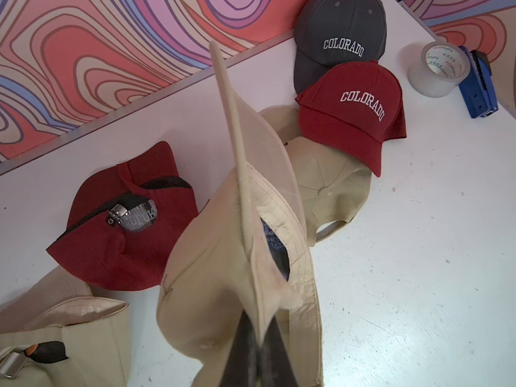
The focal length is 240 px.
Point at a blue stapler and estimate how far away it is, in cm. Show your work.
Location: (476, 81)
Endpoints: (469, 51), (483, 117)
Size in the image = sqrt((483 - 469)**2 + (117 - 51)**2) = 67 px
True size ~ 13.9 cm
Depth = focal length * true size / size in the image = 240 * 13.9 / 67 = 49.8 cm
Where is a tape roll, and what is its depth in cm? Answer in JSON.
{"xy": [434, 69], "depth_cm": 50.4}
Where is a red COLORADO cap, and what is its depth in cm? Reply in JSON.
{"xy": [351, 116], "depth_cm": 40.3}
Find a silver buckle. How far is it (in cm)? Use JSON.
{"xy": [117, 211], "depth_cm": 37.4}
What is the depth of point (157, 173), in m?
0.40
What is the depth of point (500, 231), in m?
0.43
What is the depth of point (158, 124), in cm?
48.6
